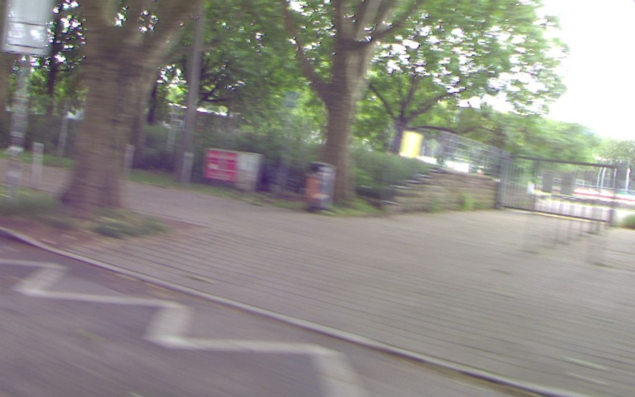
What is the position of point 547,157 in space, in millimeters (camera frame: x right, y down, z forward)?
(9771, -1675, 27323)

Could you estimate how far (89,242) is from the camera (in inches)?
340

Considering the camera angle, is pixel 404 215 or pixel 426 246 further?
pixel 404 215

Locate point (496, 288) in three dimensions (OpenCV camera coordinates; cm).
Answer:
(232, 111, 838)

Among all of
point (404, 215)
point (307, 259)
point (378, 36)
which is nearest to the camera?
point (307, 259)

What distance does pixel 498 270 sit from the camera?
378 inches

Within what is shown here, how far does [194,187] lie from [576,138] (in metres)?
17.6

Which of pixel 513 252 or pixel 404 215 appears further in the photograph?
pixel 404 215

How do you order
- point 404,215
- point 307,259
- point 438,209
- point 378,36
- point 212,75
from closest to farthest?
point 307,259 → point 378,36 → point 404,215 → point 438,209 → point 212,75

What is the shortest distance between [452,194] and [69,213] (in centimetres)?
1375

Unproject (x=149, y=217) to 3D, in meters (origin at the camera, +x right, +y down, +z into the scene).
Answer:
(-2.60, 0.27, 9.99)

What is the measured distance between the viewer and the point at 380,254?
32.6 feet

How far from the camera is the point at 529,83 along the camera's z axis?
31699 mm

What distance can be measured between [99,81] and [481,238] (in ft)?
27.0

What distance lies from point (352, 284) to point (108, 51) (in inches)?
191

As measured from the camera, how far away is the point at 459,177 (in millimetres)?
20996

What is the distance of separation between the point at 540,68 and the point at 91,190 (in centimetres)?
2245

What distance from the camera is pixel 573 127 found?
2783cm

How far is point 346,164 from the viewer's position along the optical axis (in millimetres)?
15564

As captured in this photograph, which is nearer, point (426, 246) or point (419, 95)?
point (426, 246)

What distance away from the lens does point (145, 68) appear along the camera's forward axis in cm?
987

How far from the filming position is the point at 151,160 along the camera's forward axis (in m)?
20.6

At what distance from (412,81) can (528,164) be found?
296 inches
